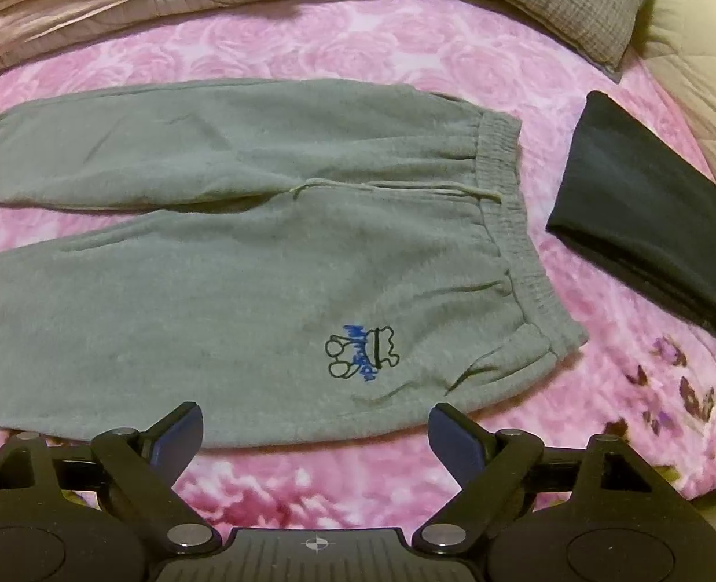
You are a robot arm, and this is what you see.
Operator: Where along the depth axis is the folded black garment at (658,218), counting from the camera? Answer in mm. No need to be exact.
Robot: 410
Operator: Based on this photo, what's the distance between the pants at (179,311) and point (203,169)? Answer in mm. No need to be exact.
Robot: 163
Operator: Estimate the camera's range to the pants at (179,311). Answer in mm. No need to be exact.
Robot: 370
Operator: In this photo, does point (22,420) lie less than 500mm from the point the shot was taken from?
Robot: yep
Operator: Please tell me the depth of point (203,169) as seen from the camera. Answer in mm. No need to be exact.
Robot: 433
Operator: depth from camera for point (44,533)
Answer in mm. No need to be exact.
Robot: 44
